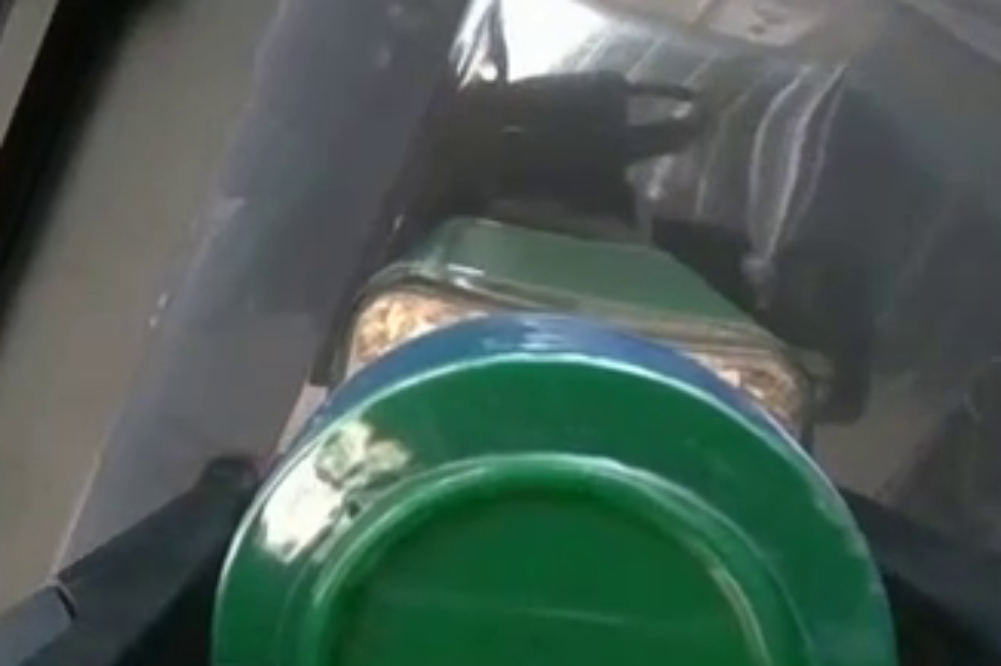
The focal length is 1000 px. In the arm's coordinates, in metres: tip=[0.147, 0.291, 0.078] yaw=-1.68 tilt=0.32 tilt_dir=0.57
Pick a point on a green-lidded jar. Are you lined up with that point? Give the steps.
Green-lidded jar: at (557, 630)
Where the gripper would land: (503, 508)
Offset right in the picture ≈ 0.009 m
Offset up in the picture ≈ 0.003 m
Picture right, in the arm's axes = (cos(yaw), sin(yaw)) = (cos(-1.68), sin(-1.68)) = (-0.109, -0.994)
Picture up, in the arm's axes = (-sin(yaw), cos(yaw)) = (0.994, -0.109)
Move = offset right × picture right + offset up × picture up = 0.009 × (-0.109, -0.994) + 0.003 × (0.994, -0.109) = (0.002, -0.009) m
New position = tip + move = (0.147, 0.291) + (0.002, -0.009) = (0.149, 0.282) m
Distance to move = √(0.002² + (-0.009)²) = 0.009 m
Lined up (within 0.02 m)? 0.009 < 0.02, so yes
